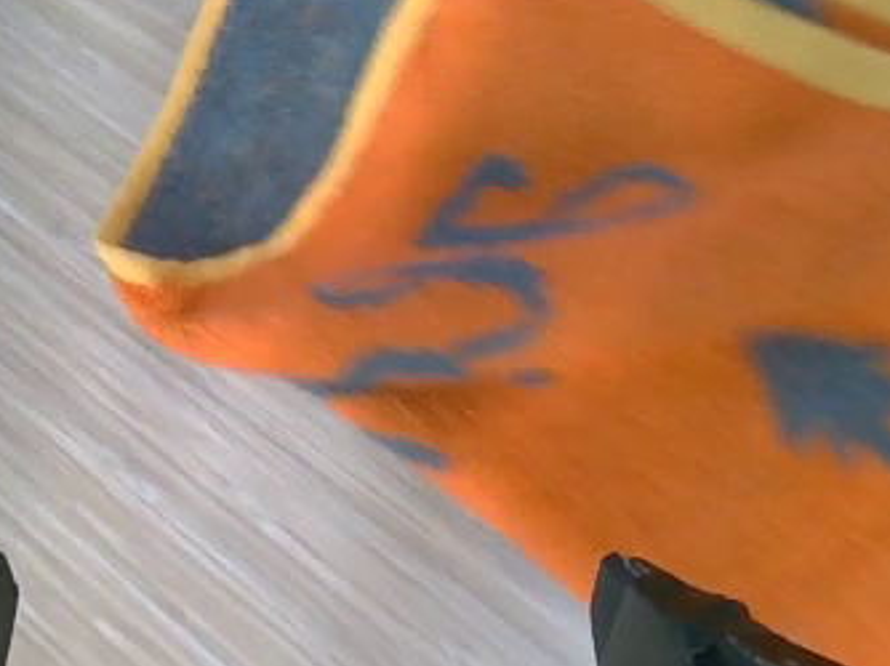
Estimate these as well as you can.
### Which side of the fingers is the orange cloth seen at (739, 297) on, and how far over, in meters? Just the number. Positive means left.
-0.083

